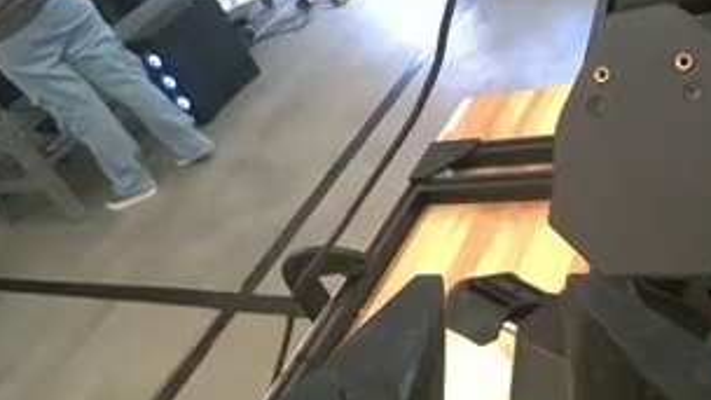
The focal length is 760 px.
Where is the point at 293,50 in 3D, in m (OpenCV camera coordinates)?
(-0.323, -0.813, 4.152)

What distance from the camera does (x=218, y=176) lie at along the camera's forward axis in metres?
3.28

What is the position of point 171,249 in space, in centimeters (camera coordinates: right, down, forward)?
(-67.8, 18.2, 295.6)

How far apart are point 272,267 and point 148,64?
5.080ft

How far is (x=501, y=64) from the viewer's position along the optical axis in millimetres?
2853

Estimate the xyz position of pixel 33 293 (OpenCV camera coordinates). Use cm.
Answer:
(-127.8, 37.3, 322.1)

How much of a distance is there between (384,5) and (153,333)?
2.24 meters

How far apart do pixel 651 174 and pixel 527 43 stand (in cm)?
282.7

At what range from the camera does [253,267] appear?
8.446 ft

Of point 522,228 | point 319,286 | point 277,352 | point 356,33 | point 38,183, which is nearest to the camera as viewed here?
point 522,228

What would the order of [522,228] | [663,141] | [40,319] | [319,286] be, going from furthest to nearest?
[40,319]
[319,286]
[522,228]
[663,141]

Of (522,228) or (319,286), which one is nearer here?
(522,228)

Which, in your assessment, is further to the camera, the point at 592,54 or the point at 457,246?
the point at 457,246

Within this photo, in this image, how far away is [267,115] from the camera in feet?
11.67

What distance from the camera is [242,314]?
94.11 inches

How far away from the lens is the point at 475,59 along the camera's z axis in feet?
9.85

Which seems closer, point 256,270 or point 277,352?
point 277,352

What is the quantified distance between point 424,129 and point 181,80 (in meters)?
1.47

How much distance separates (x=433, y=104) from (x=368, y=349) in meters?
2.83

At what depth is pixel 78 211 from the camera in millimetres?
3569

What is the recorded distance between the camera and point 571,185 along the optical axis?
0.21 metres

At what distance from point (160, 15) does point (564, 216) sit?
12.241 feet

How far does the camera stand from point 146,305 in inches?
107.07
